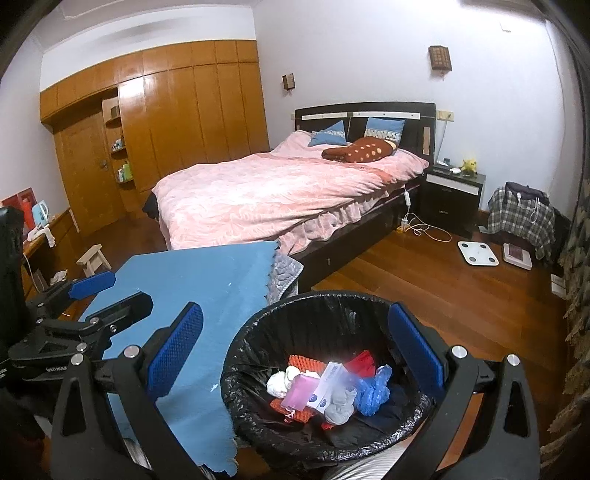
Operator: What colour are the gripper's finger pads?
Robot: The gripper's finger pads are blue.
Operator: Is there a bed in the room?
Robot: Yes, there is a bed against the far wall.
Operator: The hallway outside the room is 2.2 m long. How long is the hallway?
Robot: 2.2 m
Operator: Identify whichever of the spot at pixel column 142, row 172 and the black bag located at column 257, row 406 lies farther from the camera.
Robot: The spot at pixel column 142, row 172.
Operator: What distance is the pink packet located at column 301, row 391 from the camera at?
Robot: 0.33 m.
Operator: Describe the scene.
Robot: A gripper is held over a bin lined with black plastic that has small, colourful items in it. Behind it is a bedroom with a large bed, a dark nightstand and wooden wall panels. A table with a blue cover stands to the left of the bin.
